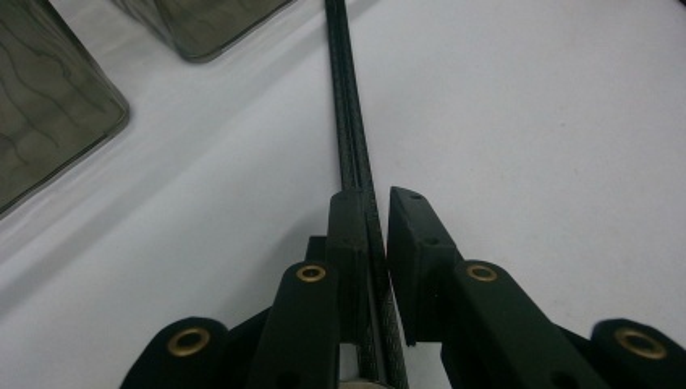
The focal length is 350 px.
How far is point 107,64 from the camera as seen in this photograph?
6.04 inches

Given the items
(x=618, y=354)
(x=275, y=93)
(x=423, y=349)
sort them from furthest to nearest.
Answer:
(x=275, y=93) → (x=423, y=349) → (x=618, y=354)

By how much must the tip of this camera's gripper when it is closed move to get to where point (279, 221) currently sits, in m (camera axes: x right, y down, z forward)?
(-0.033, 0.002, 0.013)

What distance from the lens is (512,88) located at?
155mm

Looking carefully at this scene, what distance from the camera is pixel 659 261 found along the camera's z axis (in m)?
0.125

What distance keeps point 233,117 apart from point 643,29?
0.658 ft

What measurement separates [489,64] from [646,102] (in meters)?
0.070

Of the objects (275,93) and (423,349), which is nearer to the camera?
(423,349)

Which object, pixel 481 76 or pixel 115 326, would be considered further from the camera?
pixel 481 76

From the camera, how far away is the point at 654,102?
0.154 m

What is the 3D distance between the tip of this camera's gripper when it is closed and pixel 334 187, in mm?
25

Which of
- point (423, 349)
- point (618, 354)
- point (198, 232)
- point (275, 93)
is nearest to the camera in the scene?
point (618, 354)

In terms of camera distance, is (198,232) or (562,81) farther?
(562,81)

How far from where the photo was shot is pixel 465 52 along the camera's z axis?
162 mm

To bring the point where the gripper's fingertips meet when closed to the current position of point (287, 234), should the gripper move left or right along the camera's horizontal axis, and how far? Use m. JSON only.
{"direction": "left", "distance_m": 0.029}

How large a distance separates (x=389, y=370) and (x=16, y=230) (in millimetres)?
134

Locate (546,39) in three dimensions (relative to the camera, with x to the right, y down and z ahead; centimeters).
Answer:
(9.8, -7.4, 16.7)

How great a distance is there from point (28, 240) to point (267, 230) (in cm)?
8.3

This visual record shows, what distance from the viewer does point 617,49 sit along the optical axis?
166 mm

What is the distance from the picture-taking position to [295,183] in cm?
13.3

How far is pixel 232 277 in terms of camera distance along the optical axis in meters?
0.118

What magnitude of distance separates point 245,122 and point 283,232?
5.0 centimetres

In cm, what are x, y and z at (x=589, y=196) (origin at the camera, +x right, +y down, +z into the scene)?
(9.5, 0.1, 13.4)

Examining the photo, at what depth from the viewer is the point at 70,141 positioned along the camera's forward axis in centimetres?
12.5

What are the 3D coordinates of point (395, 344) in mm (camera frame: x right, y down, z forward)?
(14, 39, 91)

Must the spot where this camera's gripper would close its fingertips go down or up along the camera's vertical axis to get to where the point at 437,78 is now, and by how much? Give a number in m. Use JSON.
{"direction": "up", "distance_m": 0.059}

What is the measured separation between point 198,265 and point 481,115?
12.5 cm
